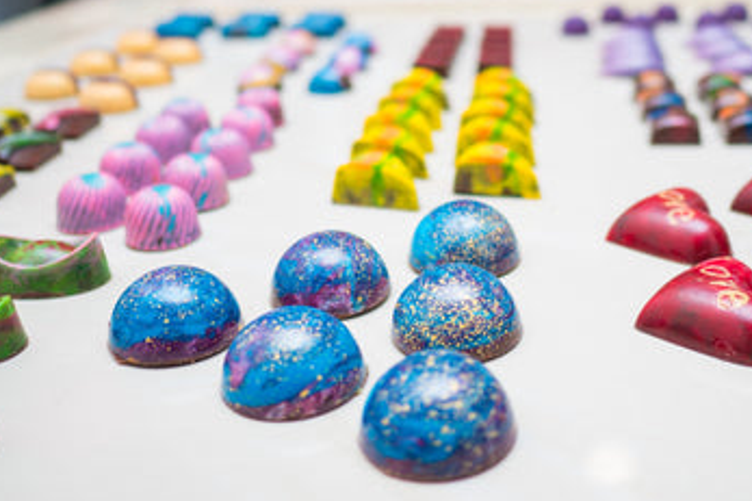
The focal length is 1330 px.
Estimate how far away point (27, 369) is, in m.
0.317
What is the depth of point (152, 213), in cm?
37.3
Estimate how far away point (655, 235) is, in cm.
36.8
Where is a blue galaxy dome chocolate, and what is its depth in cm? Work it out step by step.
Position in the image: (436, 419)
Endpoints: (362, 426), (510, 410)
Span in the image = sqrt((510 - 362)^2 + (426 - 410)^2) = 149 px
Actual span: about 3.1 cm
Depth = focal length * actual span / span in the image = 1330 * 3.1 / 149 = 27.7 cm
